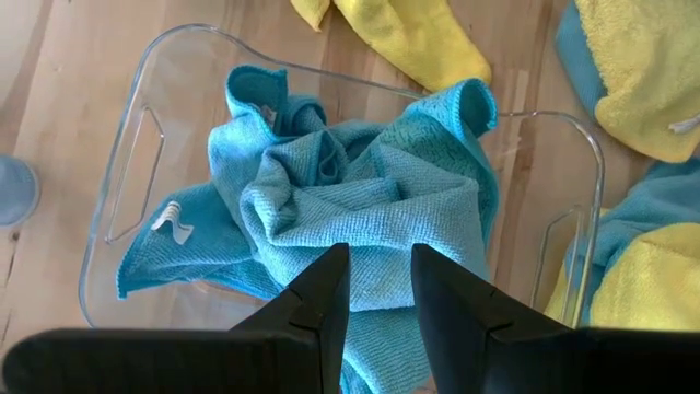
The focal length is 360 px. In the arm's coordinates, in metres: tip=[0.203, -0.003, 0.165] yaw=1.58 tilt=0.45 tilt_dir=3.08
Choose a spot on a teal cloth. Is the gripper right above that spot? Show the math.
Teal cloth: at (570, 39)
Going straight down, the gripper lands at: (368, 252)
Error right in the image ≈ 0.177 m
Error up in the image ≈ 0.170 m
Image right, in the arm's axes = (cos(yaw), sin(yaw)) = (cos(1.58), sin(1.58)) = (-0.009, 1.000)
Image up, in the arm's axes = (-sin(yaw), cos(yaw)) = (-1.000, -0.009)
Move = error right · image right + error up · image up = 0.177 · (-0.009, 1.000) + 0.170 · (-1.000, -0.009) = (-0.172, 0.175) m
New position = tip + move = (0.203, -0.003) + (-0.172, 0.175) = (0.031, 0.172) m
Distance to move = √((-0.172)² + 0.175²) = 0.245 m
Lined up (within 0.02 m)? 0.245 ≥ 0.02, so no
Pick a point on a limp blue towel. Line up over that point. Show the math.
Limp blue towel: at (380, 187)
Going straight down, the gripper lands at: (368, 252)
Error right in the image ≈ 0.007 m
Error up in the image ≈ 0.035 m
Image right, in the arm's axes = (cos(yaw), sin(yaw)) = (cos(1.58), sin(1.58)) = (-0.009, 1.000)
Image up, in the arm's axes = (-sin(yaw), cos(yaw)) = (-1.000, -0.009)
Move = error right · image right + error up · image up = 0.007 · (-0.009, 1.000) + 0.035 · (-1.000, -0.009) = (-0.035, 0.007) m
New position = tip + move = (0.203, -0.003) + (-0.035, 0.007) = (0.168, 0.004) m
Distance to move = √((-0.035)² + 0.007²) = 0.036 m
Already lined up (within 0.02 m)? 0.036 ≥ 0.02, so no
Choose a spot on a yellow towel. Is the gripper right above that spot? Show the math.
Yellow towel: at (409, 29)
Going straight down, the gripper lands at: (368, 252)
Error right in the image ≈ 0.041 m
Error up in the image ≈ 0.175 m
Image right, in the arm's axes = (cos(yaw), sin(yaw)) = (cos(1.58), sin(1.58)) = (-0.009, 1.000)
Image up, in the arm's axes = (-sin(yaw), cos(yaw)) = (-1.000, -0.009)
Move = error right · image right + error up · image up = 0.041 · (-0.009, 1.000) + 0.175 · (-1.000, -0.009) = (-0.175, 0.039) m
New position = tip + move = (0.203, -0.003) + (-0.175, 0.039) = (0.028, 0.036) m
Distance to move = √((-0.175)² + 0.039²) = 0.179 m
Lined up (within 0.02 m)? 0.179 ≥ 0.02, so no
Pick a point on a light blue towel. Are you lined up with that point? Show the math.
Light blue towel: at (660, 204)
Going straight down, the gripper lands at: (368, 252)
Error right in the image ≈ 0.229 m
Error up in the image ≈ 0.032 m
Image right, in the arm's axes = (cos(yaw), sin(yaw)) = (cos(1.58), sin(1.58)) = (-0.009, 1.000)
Image up, in the arm's axes = (-sin(yaw), cos(yaw)) = (-1.000, -0.009)
Move = error right · image right + error up · image up = 0.229 · (-0.009, 1.000) + 0.032 · (-1.000, -0.009) = (-0.034, 0.229) m
New position = tip + move = (0.203, -0.003) + (-0.034, 0.229) = (0.169, 0.226) m
Distance to move = √((-0.034)² + 0.229²) = 0.232 m
Lined up (within 0.02 m)? 0.232 ≥ 0.02, so no
